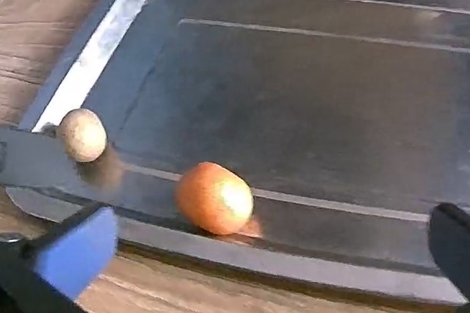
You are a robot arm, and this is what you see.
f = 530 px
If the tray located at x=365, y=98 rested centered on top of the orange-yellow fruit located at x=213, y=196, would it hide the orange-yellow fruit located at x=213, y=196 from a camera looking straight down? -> Yes
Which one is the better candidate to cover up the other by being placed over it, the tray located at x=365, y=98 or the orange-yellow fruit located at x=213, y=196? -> The tray
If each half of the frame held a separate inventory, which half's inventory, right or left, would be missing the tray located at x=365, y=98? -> Left
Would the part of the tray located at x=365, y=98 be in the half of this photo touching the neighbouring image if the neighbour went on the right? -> Yes
